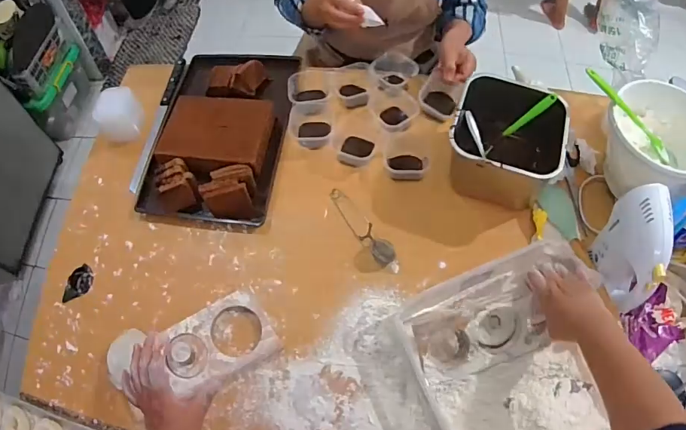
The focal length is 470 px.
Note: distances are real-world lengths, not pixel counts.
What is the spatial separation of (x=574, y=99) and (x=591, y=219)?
29.6cm

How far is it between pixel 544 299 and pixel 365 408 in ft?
0.95

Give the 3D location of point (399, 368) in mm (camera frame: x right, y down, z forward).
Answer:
(80, 221, 638)

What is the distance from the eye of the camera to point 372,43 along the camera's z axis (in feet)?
3.24

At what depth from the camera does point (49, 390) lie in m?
0.63

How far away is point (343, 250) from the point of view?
0.72 m

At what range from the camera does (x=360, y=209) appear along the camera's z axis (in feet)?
2.47

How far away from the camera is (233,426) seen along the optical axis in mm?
612

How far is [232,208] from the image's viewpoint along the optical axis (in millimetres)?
738

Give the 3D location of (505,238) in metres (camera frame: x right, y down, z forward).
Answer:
(0.260, 0.039, 0.712)

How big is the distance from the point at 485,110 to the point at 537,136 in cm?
10.1

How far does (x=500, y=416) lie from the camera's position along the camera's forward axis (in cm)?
57.9

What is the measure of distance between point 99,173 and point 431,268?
633 millimetres

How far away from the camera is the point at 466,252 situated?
70.7 cm

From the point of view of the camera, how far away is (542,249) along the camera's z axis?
67.3 centimetres

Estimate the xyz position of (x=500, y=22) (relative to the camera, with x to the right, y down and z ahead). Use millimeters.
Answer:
(719, -885, 1919)
